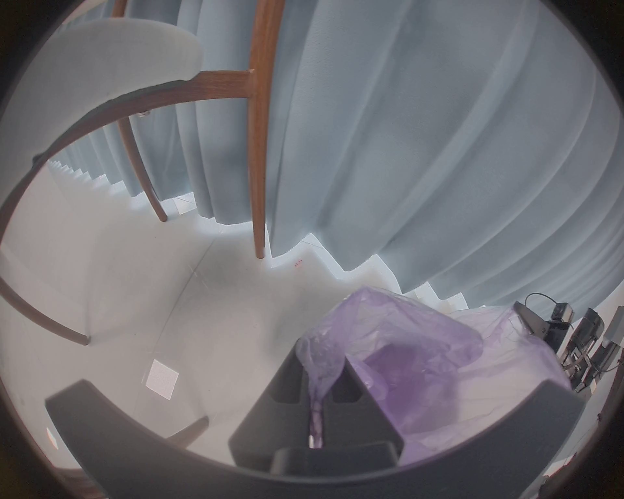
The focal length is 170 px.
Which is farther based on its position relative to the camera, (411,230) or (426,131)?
(411,230)

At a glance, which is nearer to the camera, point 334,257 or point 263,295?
point 263,295

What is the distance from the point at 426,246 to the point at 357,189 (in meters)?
0.226

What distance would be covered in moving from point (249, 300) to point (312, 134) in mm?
360

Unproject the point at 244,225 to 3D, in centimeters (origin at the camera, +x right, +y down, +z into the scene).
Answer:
(-20.0, -7.1, 47.8)

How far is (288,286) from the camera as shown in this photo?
16.56 inches

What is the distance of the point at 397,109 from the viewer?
191mm

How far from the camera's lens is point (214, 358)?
286mm

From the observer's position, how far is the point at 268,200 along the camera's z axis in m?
0.296

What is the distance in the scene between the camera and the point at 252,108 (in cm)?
15.2

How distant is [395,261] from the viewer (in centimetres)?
46.4

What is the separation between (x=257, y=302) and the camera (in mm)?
379

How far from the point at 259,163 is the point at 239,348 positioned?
358 mm

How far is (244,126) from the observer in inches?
9.49

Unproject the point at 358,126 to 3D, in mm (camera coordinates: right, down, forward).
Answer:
(82, -219, 252)

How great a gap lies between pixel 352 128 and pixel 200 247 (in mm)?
456

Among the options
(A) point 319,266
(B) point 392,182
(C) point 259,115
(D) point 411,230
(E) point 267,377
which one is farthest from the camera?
(A) point 319,266

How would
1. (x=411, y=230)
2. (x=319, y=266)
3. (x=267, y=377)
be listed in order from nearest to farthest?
(x=267, y=377)
(x=411, y=230)
(x=319, y=266)

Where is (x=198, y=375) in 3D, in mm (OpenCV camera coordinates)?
(-236, 262, 255)

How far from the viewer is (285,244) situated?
40.8 cm

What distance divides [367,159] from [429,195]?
0.583ft

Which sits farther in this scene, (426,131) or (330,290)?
(330,290)

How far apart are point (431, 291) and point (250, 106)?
697mm
